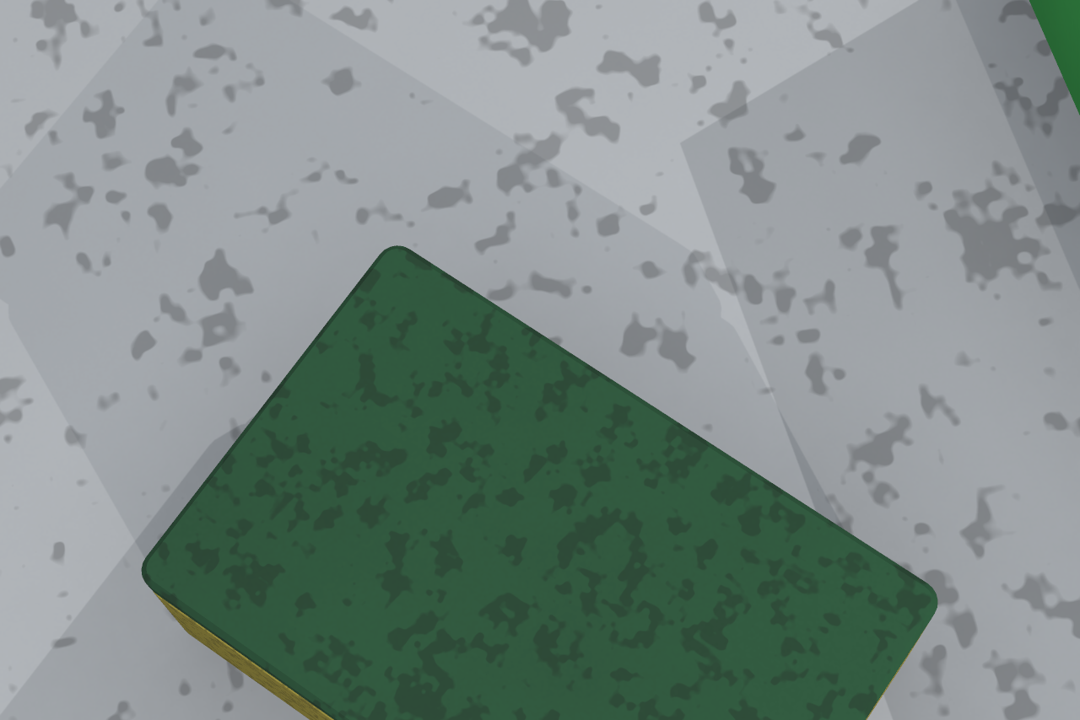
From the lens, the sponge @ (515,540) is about 35.5 centimetres away.
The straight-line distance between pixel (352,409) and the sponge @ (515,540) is 3.5 centimetres.
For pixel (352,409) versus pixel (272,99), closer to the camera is pixel (352,409).
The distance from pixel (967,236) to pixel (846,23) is 5.0 centimetres.
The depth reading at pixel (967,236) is 41.2 centimetres.
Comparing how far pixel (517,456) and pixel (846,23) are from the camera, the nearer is pixel (517,456).
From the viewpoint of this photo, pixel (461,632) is 35.0 centimetres away.
